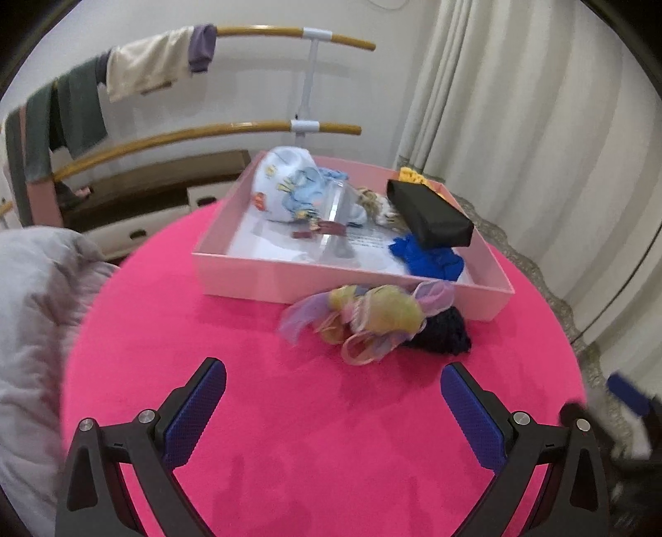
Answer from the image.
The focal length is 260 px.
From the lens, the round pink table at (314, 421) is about 18.1 cm away.
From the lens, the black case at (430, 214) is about 24.9 cm away.
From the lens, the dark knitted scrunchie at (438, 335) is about 21.6 cm away.
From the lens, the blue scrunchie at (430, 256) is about 26.4 cm away.
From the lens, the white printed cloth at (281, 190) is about 28.3 cm away.
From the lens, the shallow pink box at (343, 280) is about 22.0 cm away.
